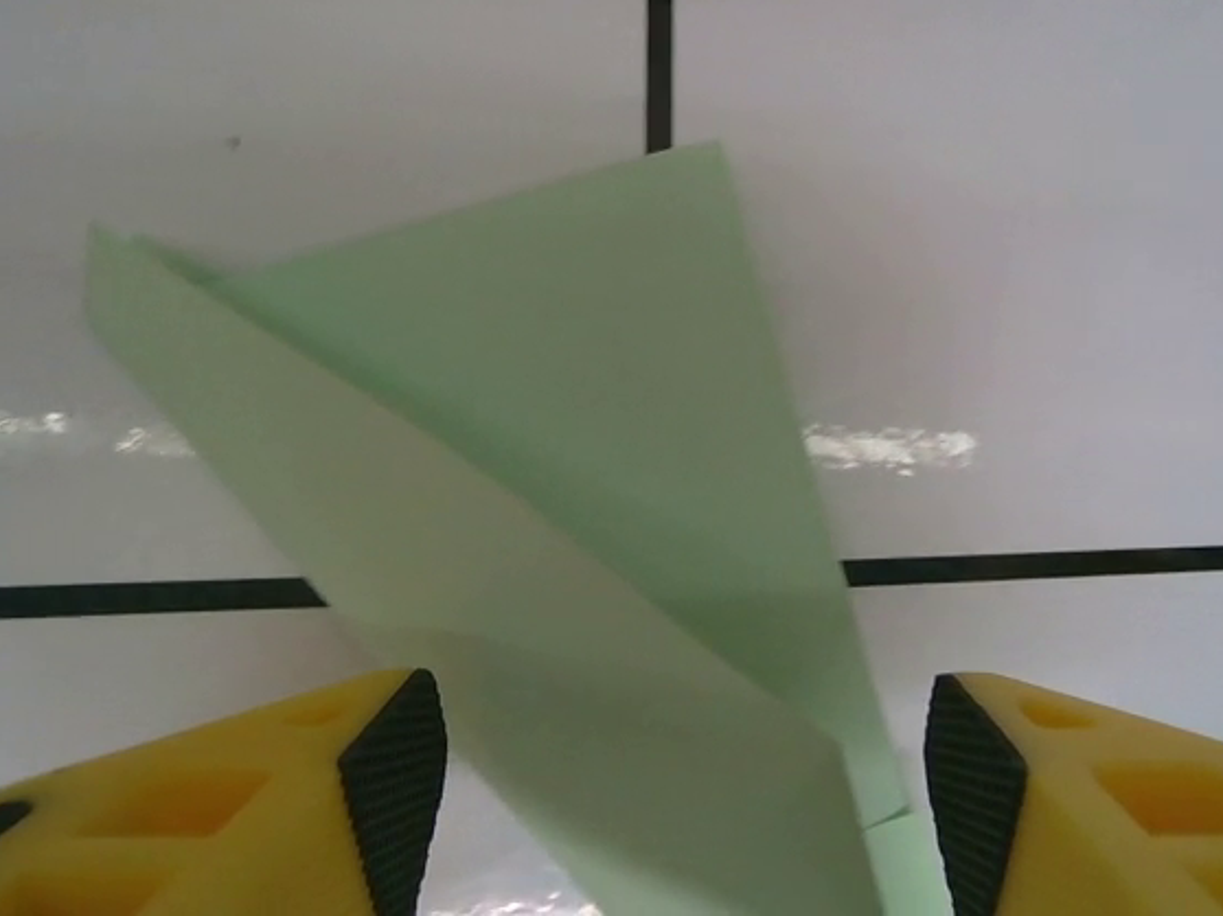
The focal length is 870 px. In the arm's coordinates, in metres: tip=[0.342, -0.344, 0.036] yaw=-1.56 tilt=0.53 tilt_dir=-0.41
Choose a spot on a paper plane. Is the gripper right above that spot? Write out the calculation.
Paper plane: at (570, 568)
Spot straight below the gripper: (647, 657)
Error right in the image ≈ -0.010 m
Error up in the image ≈ 0.012 m
Image right, in the arm's axes = (cos(yaw), sin(yaw)) = (cos(-1.56), sin(-1.56)) = (0.011, -1.000)
Image up, in the arm's axes = (-sin(yaw), cos(yaw)) = (1.000, 0.011)
Move = error right * image right + error up * image up = -0.010 * (0.011, -1.000) + 0.012 * (1.000, 0.011) = (0.012, 0.010) m
New position = tip + move = (0.342, -0.344) + (0.012, 0.010) = (0.354, -0.334) m
Length of the move = sqrt(0.012^2 + 0.010^2) = 0.016 m
Lined up (within 0.02 m)? 0.016 < 0.02, so yes
